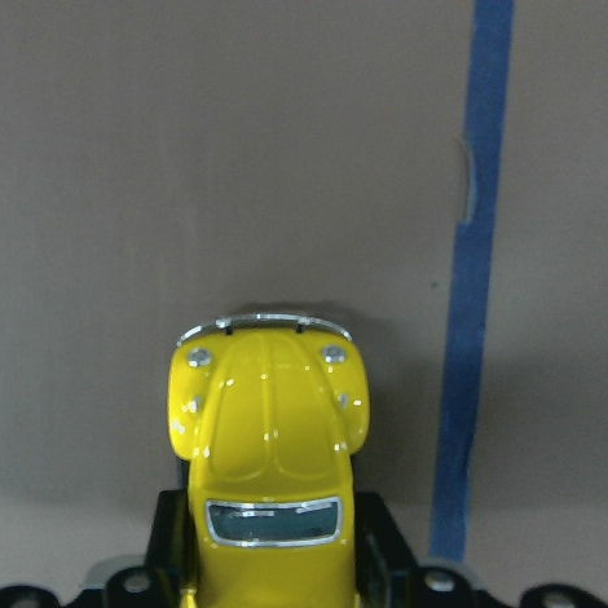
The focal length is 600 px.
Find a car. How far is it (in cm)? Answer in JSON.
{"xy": [268, 401], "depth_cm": 14.3}
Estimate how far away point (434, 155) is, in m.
0.15
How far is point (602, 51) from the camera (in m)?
0.15
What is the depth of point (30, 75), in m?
0.15
